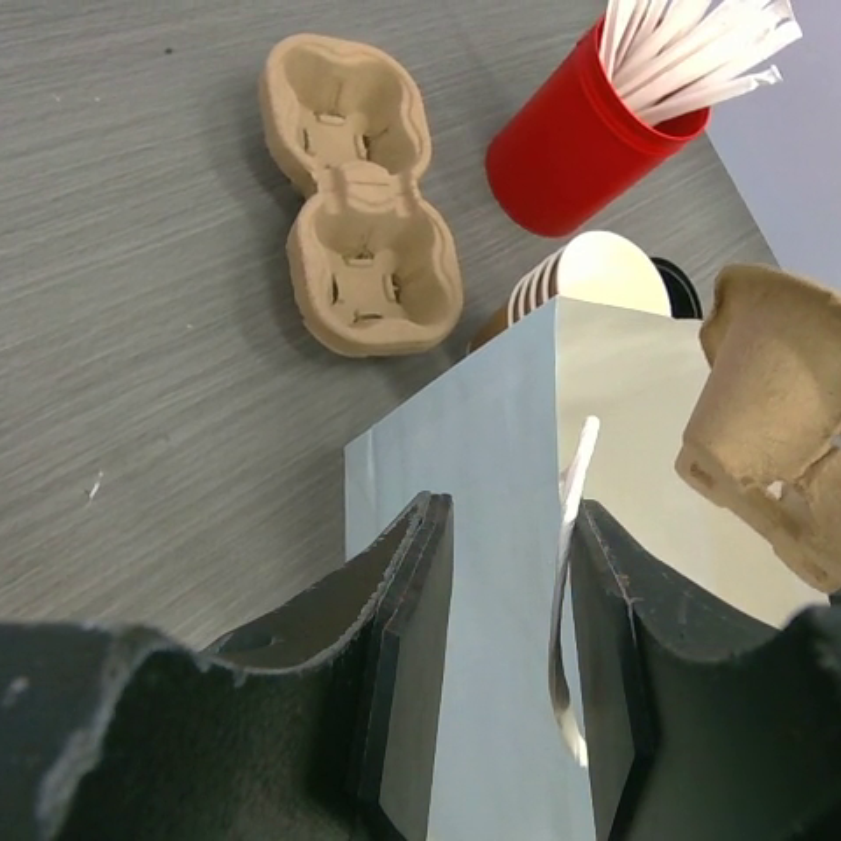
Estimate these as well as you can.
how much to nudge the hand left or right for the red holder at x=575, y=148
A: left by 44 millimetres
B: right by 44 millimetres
B

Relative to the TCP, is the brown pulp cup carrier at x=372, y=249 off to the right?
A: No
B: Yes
A

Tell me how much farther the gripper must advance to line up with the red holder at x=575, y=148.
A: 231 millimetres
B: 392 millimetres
B

